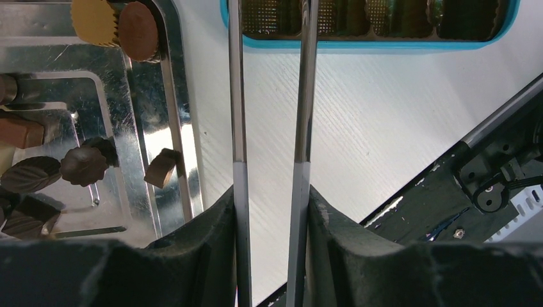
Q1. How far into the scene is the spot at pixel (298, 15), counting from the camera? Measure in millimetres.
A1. 207 millimetres, roughly.

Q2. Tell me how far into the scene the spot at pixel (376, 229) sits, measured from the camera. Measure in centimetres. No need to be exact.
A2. About 27 centimetres.

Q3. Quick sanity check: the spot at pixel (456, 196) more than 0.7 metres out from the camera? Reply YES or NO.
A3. NO

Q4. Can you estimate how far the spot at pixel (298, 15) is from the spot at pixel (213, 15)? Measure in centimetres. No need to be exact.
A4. Roughly 6 centimetres in a straight line.

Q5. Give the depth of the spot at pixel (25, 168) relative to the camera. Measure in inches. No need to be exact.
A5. Roughly 8 inches from the viewpoint.

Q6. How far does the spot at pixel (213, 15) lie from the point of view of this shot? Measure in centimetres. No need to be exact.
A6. Estimated at 20 centimetres.

